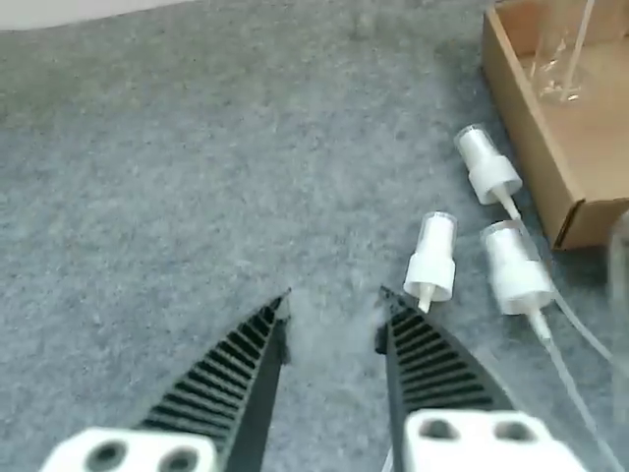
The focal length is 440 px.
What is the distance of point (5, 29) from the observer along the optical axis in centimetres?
46.7

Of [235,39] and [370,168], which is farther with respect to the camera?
[235,39]

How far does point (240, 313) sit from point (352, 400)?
7.5 cm

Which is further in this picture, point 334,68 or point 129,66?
point 129,66

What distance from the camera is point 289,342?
0.401 ft

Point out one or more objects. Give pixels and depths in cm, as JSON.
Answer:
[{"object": "box", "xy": [536, 129], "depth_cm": 21.9}]

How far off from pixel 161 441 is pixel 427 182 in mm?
216

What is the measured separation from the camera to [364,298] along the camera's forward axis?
0.23 metres

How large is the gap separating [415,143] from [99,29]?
339 mm

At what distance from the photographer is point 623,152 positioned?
242 millimetres

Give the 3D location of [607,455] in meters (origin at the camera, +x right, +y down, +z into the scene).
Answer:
(0.116, 0.087, 0.175)

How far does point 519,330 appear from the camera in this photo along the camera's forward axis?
0.21 meters

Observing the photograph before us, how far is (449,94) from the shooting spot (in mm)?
292

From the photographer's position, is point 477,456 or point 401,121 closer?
point 477,456

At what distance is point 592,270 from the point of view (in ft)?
0.70

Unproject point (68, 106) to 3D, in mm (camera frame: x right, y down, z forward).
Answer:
(-206, -107, 372)

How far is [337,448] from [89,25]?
45.0 centimetres

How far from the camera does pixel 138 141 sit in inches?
13.01
